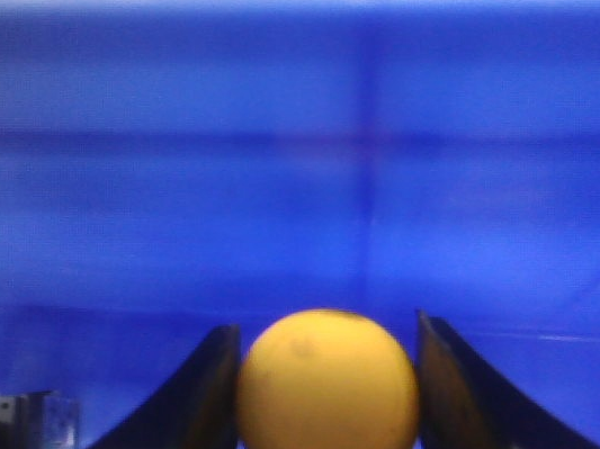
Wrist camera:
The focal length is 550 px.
more distant: point (382, 383) or point (530, 106)	Point (382, 383)
depth reading for the yellow button @ (328, 400)	10.2 cm
spatial distance point (206, 225) to point (34, 311)	11.3 cm
closer to camera (point (348, 189) vs point (547, 65))	Point (547, 65)
Euclidean point (348, 189)–the yellow button @ (328, 400)	3.9 cm
